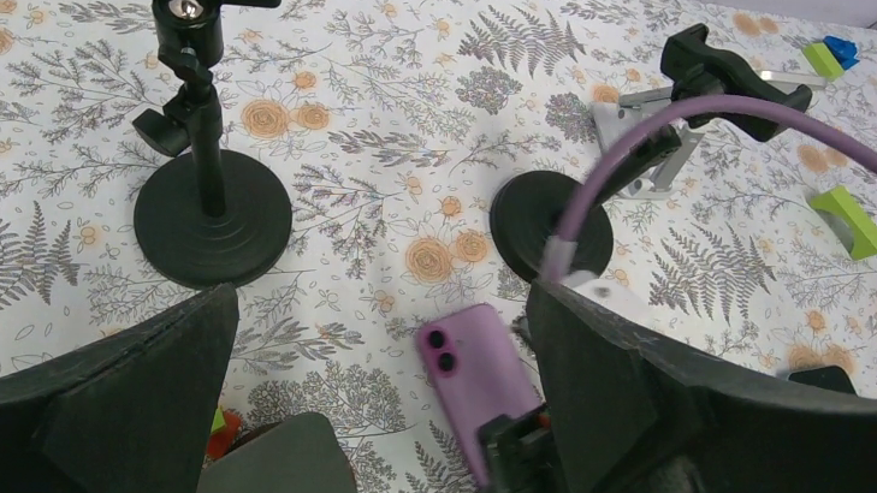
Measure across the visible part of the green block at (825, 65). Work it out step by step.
Actual size ≈ 5.5 cm
Edges: (811, 44), (835, 78)
Apparent size = √((835 - 811)² + (78 - 44)²) = 42 px
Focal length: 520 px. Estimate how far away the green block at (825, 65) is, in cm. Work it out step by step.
Distance = focal length · actual size / apparent size = 520 · 5.5 / 42 = 68.1 cm
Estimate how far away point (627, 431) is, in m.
0.088
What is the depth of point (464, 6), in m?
0.556
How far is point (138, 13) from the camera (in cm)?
45.3
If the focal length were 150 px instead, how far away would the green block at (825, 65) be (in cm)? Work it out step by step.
Distance = focal length · actual size / apparent size = 150 · 5.5 / 42 = 19.6 cm
